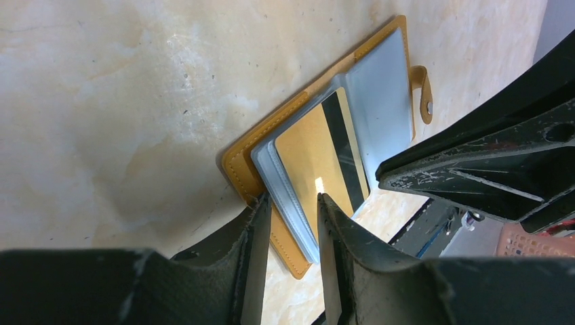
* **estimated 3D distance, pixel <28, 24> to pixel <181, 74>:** 4 centimeters.
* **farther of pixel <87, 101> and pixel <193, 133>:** Pixel <193, 133>.
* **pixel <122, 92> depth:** 10 centimeters.
